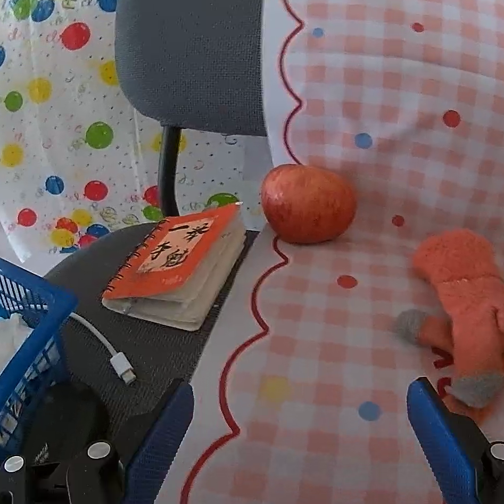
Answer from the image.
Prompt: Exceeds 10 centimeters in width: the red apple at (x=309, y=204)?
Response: nope

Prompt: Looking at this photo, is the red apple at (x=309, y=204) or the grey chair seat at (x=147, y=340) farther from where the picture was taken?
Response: red apple

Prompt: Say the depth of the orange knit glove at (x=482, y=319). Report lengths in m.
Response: 0.163

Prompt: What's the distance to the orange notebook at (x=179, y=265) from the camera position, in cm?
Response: 20.2

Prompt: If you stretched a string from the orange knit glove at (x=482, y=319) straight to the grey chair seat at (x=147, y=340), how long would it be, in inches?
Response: 7.8

